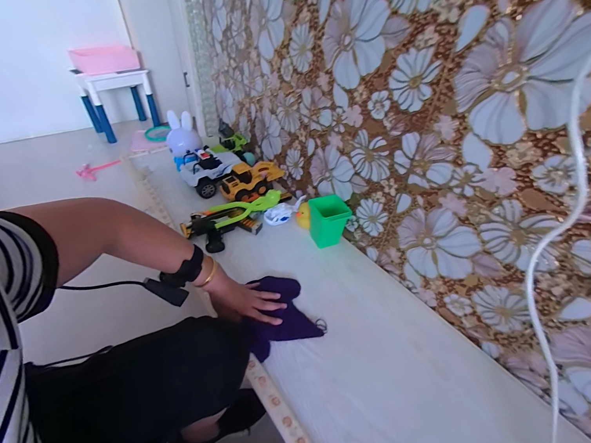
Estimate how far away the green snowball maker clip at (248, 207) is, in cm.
76.5
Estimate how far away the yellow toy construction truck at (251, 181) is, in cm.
85.1
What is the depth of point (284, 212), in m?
0.768
